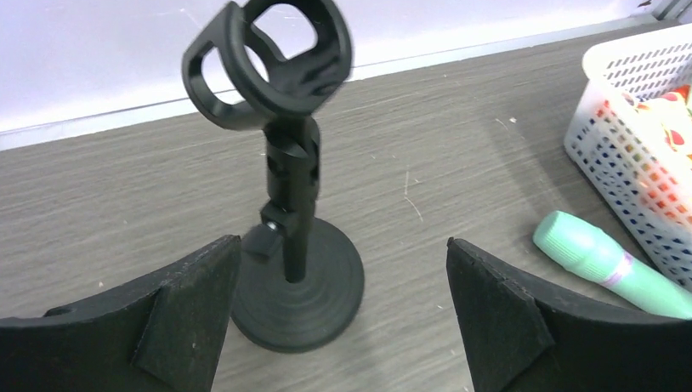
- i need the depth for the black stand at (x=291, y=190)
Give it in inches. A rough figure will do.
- 6in
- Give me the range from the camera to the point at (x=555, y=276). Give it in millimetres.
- 326mm
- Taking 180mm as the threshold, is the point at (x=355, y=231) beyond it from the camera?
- Yes
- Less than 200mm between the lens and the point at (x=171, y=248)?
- No
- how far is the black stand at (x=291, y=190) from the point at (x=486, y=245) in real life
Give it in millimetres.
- 242mm
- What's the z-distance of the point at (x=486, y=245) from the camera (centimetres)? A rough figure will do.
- 34cm
